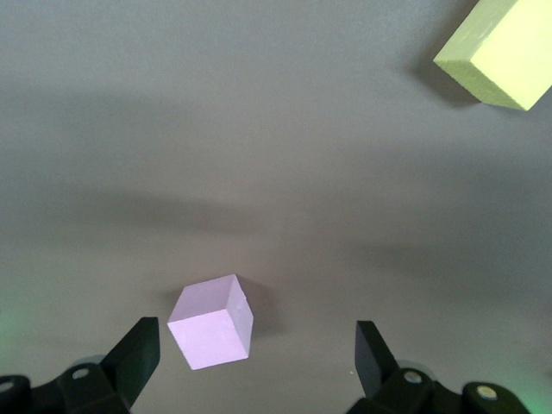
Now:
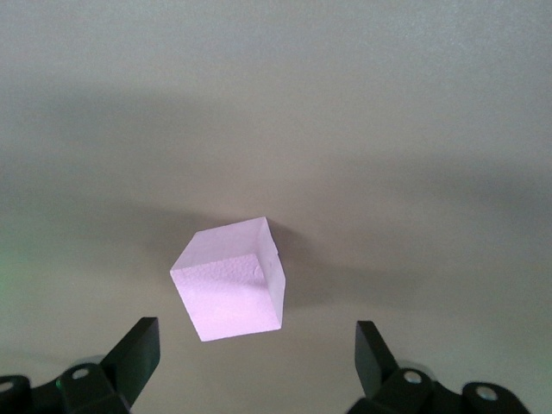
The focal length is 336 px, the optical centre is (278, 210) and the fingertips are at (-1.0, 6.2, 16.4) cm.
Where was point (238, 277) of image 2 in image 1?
[215, 325]
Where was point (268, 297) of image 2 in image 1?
[237, 336]
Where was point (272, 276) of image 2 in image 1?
[240, 320]
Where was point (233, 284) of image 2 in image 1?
[212, 330]
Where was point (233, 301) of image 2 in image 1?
[213, 341]
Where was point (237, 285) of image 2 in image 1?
[215, 330]
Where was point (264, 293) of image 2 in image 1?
[234, 334]
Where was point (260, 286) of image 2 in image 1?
[231, 330]
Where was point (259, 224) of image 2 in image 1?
[230, 280]
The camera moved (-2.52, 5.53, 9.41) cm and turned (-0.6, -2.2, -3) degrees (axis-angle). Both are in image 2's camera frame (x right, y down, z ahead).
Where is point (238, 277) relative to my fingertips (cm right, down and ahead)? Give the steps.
Same point in image 1: (215, 325)
Lens distortion: small
Without the rotation = (215, 325) rotated by (0.6, 2.2, 3) degrees = (223, 317)
Disparity in y = 317 - 277 = 40 px
Pixels from centre = 317 - 210 = 107 px
Depth = (focal length · move down - pixels from centre · move ahead) / disparity = (336 · 5.53 - 107 · 9.41) / 40 = (1858.08 - 1006.87) / 40 = 851.21 / 40 = 21.3 cm
Right of the camera = (x - centre x) · depth / focal length = (238 - 278) · 21.3 / 336 = -2.5 cm
Down from the camera = (y - centre y) · depth / focal length = (277 - 210) · 21.3 / 336 = 4.2 cm
From the fingertips = (right, down, depth) - fingertips = (-2.5, 4.2, 21.3) - (-1.0, 6.2, 16.4) = (-1.5, -2.0, 4.9) cm
Would the fingertips close on that exact spot? no
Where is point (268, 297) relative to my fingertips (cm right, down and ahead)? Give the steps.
Same point in image 1: (237, 336)
Lens distortion: small
Without the rotation = (237, 336) rotated by (0.6, 2.2, 3) degrees = (244, 330)
Disparity in y = 330 - 297 = 33 px
Pixels from centre = 330 - 210 = 120 px
Depth = (focal length · move down - pixels from centre · move ahead) / disparity = (336 · 5.53 - 120 · 9.41) / 33 = (1858.08 - 1129.2) / 33 = 728.88 / 33 = 22.1 cm
Right of the camera = (x - centre x) · depth / focal length = (268 - 278) · 22.1 / 336 = -0.7 cm
Down from the camera = (y - centre y) · depth / focal length = (297 - 210) · 22.1 / 336 = 5.7 cm
From the fingertips = (right, down, depth) - fingertips = (-0.7, 5.7, 22.1) - (-1.0, 6.2, 16.4) = (0.3, -0.5, 5.7) cm
Would the fingertips close on that exact spot? no
